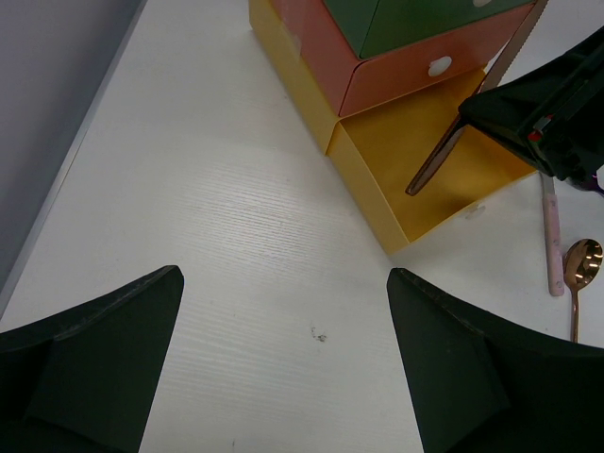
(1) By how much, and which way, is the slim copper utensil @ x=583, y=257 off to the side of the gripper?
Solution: Right: 30.0 centimeters.
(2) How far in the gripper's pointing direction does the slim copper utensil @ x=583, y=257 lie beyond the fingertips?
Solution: Roughly 13.9 centimeters.
